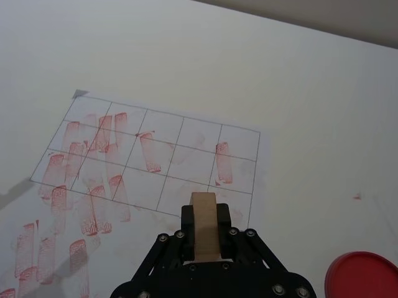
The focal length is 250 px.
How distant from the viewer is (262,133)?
0.838 ft

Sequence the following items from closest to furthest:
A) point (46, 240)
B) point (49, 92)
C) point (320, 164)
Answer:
point (46, 240), point (320, 164), point (49, 92)

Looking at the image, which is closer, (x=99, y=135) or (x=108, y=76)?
(x=99, y=135)

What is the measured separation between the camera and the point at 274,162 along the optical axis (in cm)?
24.2

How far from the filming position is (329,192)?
23.0 cm

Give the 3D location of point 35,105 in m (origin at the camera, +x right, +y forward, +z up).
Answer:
(-0.176, 0.262, 0.047)

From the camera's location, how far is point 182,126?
256 mm

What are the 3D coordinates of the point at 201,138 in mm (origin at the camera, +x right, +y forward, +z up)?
(4, 251, 11)

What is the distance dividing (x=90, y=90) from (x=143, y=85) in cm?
5.9

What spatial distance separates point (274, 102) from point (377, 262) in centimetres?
17.4

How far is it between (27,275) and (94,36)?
0.268 meters

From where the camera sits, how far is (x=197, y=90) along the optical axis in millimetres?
275

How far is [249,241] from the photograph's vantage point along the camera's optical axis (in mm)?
148

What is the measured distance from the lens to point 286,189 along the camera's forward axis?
231 mm

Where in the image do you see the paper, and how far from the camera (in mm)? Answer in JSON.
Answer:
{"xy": [199, 133], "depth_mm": 254}

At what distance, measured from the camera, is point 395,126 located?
0.260 metres

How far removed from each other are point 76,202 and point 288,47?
0.293 m

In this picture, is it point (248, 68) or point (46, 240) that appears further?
point (248, 68)
